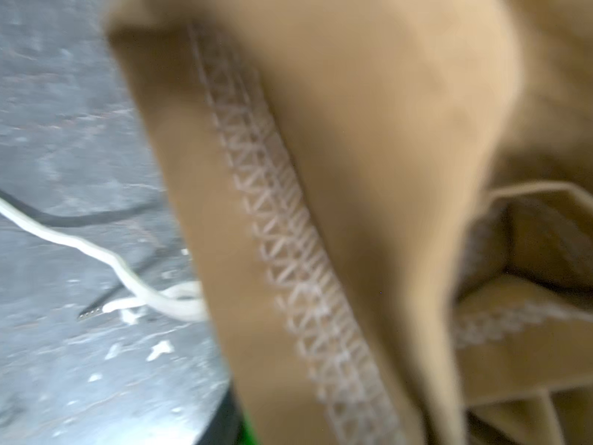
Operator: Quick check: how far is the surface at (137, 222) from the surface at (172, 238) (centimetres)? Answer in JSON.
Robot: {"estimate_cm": 2.0}
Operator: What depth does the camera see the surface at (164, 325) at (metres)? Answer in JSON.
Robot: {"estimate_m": 0.142}
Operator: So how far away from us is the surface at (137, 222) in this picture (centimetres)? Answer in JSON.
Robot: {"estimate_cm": 14.3}
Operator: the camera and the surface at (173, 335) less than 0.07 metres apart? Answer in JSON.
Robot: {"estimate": false}
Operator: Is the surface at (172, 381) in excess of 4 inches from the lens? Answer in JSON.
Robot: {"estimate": true}
